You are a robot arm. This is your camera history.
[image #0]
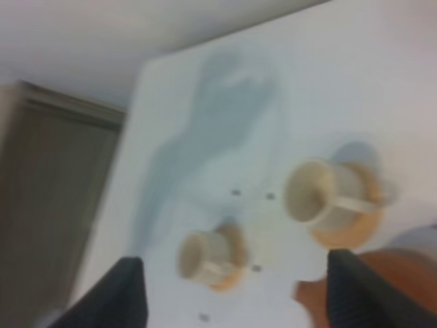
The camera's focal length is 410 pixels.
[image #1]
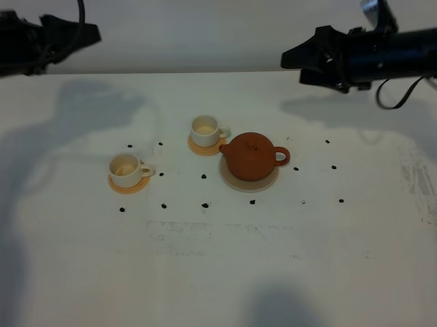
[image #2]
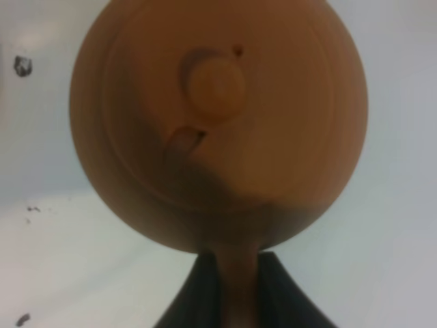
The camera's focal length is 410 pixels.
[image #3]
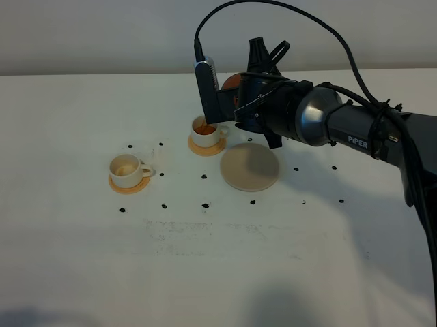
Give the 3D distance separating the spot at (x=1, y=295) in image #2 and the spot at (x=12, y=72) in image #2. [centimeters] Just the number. 12.1
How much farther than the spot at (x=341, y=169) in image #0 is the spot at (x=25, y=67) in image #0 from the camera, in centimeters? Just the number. 56.1
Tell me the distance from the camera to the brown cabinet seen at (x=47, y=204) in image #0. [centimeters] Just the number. 104.1
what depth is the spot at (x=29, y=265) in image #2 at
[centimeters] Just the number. 22.5
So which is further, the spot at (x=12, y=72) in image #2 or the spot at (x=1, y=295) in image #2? spot at (x=1, y=295) in image #2
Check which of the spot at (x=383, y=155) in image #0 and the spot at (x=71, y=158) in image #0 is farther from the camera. spot at (x=71, y=158) in image #0
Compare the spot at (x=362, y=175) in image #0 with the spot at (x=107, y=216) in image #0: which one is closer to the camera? spot at (x=362, y=175) in image #0
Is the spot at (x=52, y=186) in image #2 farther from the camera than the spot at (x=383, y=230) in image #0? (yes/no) No.
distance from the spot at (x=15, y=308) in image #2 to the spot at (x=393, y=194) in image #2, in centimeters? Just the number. 23.5
